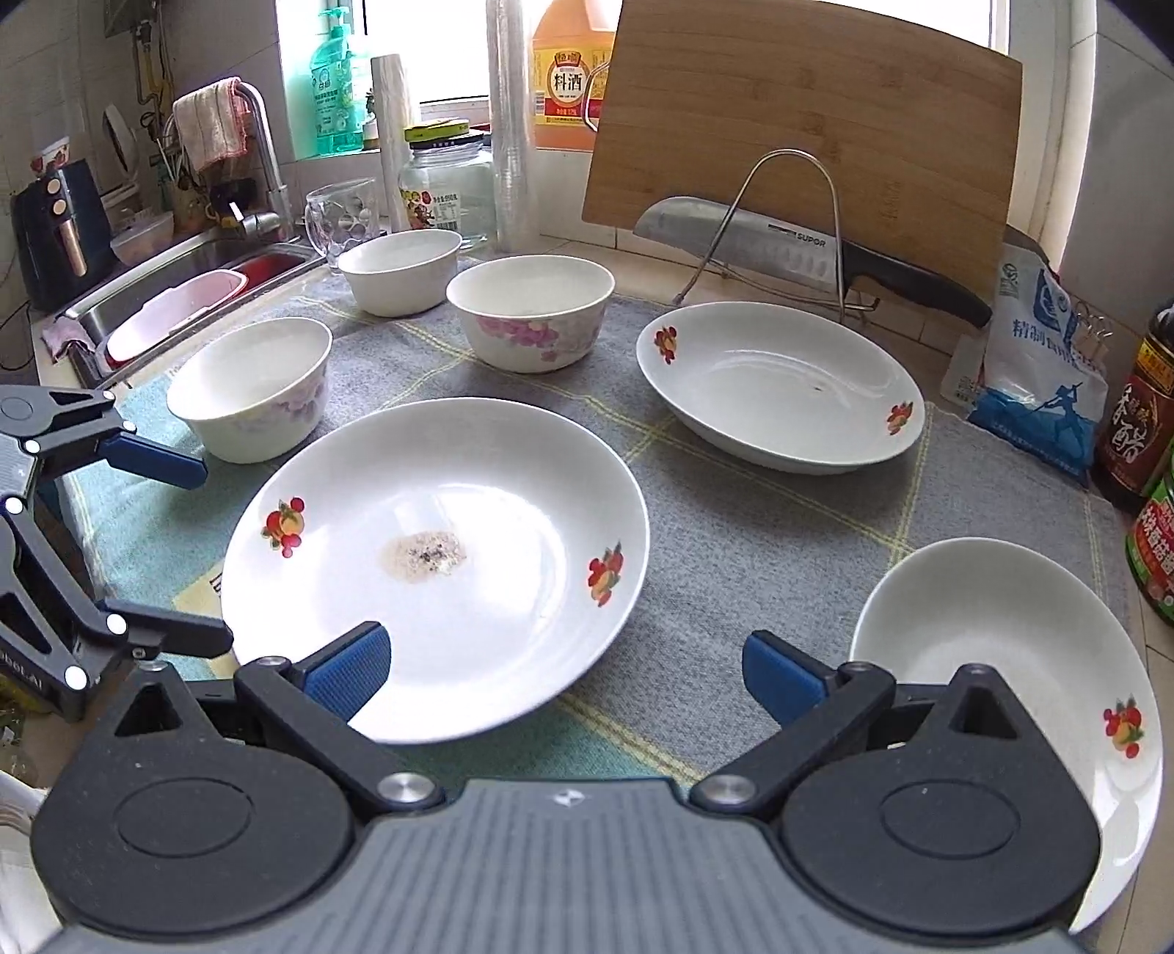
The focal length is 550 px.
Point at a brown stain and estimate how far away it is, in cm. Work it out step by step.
Pixel: (442, 566)
Endpoints: (384, 565), (462, 547)
Apparent size = √((462 − 384)² + (565 − 547)²) = 80 px
True size ≈ 3.6 cm
Depth = focal length × true size ÷ apparent size = 550 × 3.6 ÷ 80 = 24.8 cm
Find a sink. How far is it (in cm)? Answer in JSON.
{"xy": [132, 304], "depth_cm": 76.6}
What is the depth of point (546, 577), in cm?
22.4
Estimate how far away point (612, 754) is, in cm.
17.5
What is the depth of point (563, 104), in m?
0.46
